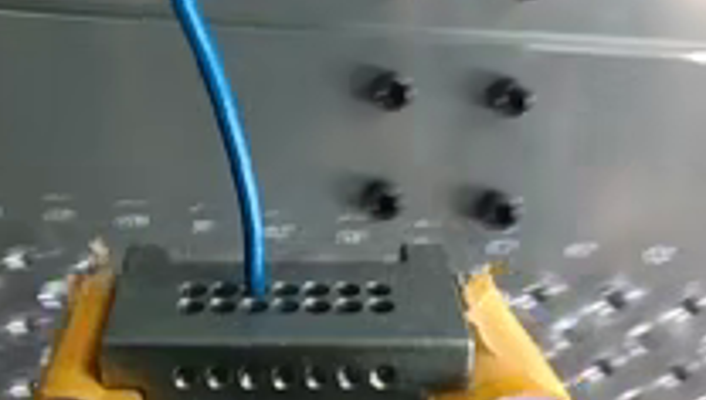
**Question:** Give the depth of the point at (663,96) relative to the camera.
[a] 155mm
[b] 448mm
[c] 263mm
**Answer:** c

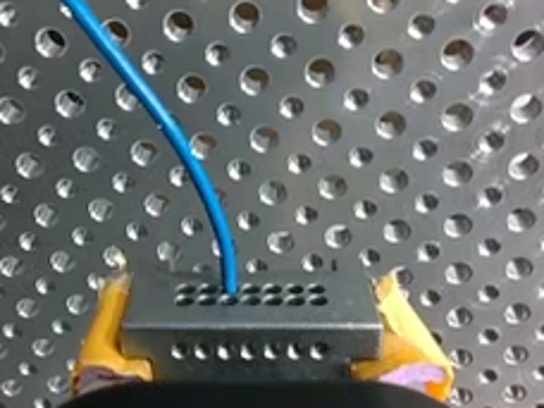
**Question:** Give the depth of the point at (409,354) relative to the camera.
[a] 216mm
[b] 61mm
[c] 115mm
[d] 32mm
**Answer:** c

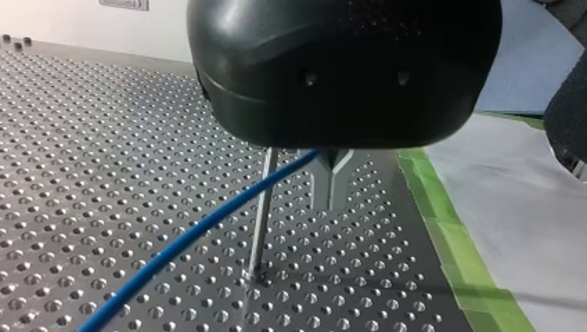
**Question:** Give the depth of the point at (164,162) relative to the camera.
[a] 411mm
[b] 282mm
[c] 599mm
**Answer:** a

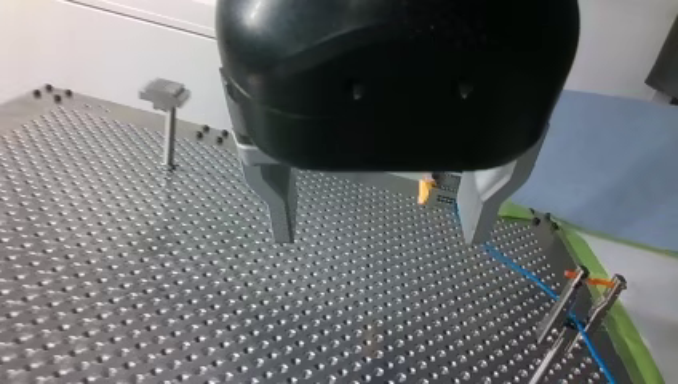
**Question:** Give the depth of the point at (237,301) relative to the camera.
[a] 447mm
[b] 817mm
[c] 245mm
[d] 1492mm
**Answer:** a

